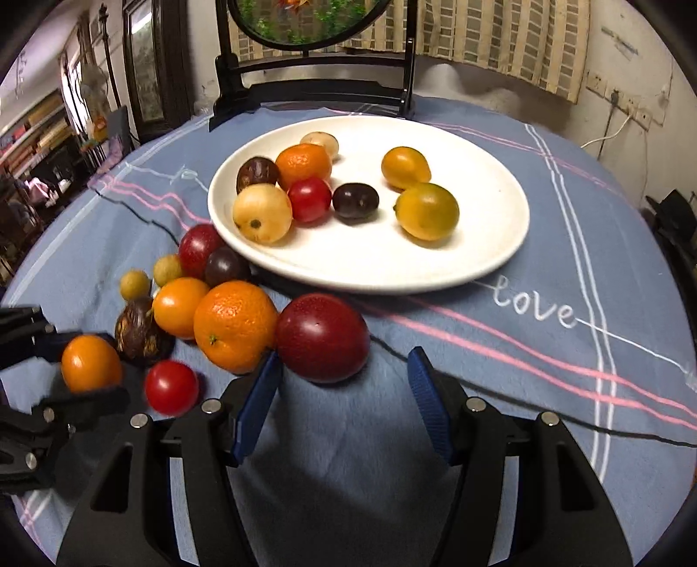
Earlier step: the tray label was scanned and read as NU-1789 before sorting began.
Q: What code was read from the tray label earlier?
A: NU-1789
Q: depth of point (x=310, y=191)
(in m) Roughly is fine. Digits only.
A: 0.17
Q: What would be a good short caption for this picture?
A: Colorful fruit on a blue-covered table
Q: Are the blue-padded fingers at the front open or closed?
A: Open
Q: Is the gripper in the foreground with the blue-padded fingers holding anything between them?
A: Nothing clearly gripped
